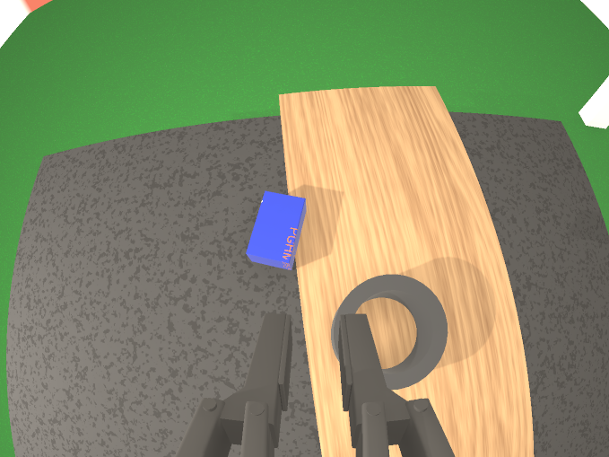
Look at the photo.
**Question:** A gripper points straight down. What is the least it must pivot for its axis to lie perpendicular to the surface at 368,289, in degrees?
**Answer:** 0

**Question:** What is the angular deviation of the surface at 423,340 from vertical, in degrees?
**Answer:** 0

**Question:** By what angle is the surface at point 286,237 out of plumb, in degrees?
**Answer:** 90

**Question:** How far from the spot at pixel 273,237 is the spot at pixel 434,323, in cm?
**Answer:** 17.6

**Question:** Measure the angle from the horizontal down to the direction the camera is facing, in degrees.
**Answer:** 69

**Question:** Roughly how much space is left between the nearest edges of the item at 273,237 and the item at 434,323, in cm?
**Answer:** 6.3

